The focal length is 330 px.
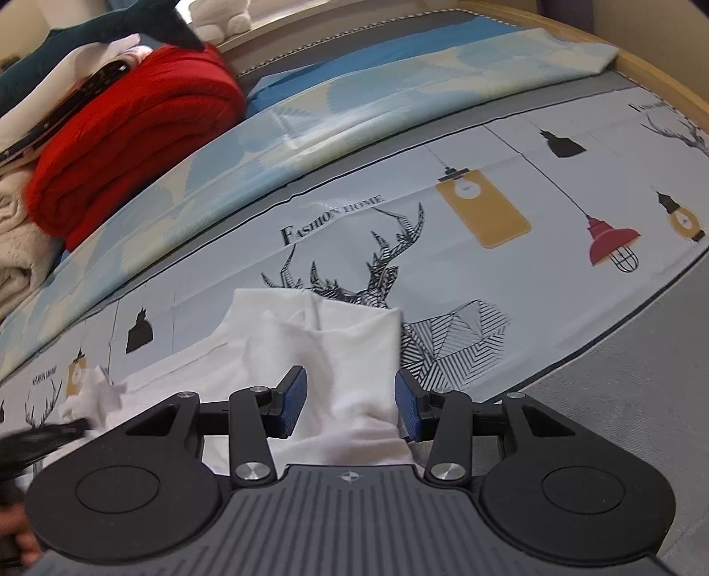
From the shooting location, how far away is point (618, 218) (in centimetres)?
25.5

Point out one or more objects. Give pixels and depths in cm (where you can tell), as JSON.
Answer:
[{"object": "beige blanket", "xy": [17, 260]}, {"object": "folded red blanket", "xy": [133, 133], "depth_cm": 48.4}, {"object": "printed mat", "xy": [487, 274], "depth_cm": 27.5}]

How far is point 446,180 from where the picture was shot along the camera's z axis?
350mm

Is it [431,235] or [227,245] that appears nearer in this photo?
[431,235]

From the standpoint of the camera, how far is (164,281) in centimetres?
41.4

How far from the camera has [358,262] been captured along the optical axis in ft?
1.06

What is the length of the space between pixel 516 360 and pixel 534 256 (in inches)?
4.04

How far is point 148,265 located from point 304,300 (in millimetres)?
308

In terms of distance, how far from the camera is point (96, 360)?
37.8 cm

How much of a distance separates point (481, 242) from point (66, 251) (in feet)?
3.04

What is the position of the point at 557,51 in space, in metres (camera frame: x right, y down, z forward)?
(0.447, -0.529, 0.456)

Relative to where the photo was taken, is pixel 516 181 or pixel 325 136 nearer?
pixel 516 181

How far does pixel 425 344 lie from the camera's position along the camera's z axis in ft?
0.85

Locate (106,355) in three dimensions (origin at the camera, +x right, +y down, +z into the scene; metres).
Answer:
(-0.348, 0.083, 0.378)

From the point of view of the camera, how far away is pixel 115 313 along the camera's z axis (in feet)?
1.37

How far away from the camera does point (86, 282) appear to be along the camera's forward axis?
0.49m

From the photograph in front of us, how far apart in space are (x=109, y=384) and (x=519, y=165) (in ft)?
1.89

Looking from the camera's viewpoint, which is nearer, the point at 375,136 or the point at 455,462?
the point at 455,462
